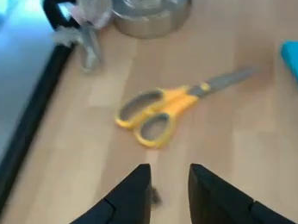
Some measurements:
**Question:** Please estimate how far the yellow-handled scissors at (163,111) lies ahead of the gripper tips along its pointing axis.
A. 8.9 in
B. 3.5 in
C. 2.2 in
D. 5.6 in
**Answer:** A. 8.9 in

